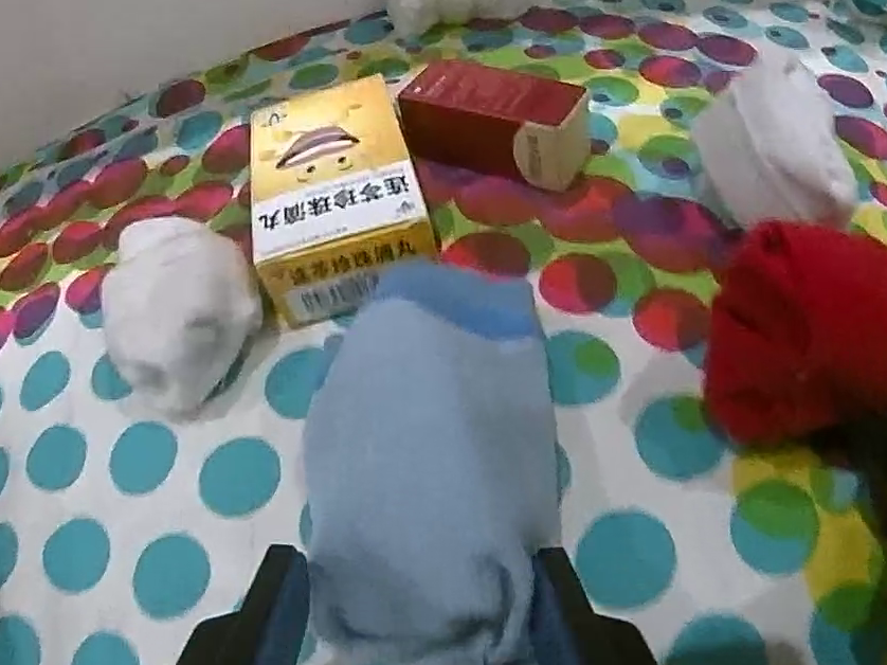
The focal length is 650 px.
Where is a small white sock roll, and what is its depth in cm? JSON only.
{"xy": [183, 315], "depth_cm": 16.7}
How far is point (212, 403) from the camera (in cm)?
19.0
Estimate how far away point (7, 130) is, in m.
0.297
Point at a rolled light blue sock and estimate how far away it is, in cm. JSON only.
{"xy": [427, 442], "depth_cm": 12.4}
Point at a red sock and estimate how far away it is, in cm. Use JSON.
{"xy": [850, 346], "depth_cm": 11.5}
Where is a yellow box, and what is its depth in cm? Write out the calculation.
Pixel: (337, 198)
Edge pixels: (251, 226), (416, 176)
Size in the image = √((416 - 251)² + (226 - 176)²) = 172 px
True size ≈ 5.1 cm
Depth = focal length × true size / size in the image = 650 × 5.1 / 172 = 19.3 cm
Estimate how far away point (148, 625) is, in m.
0.155
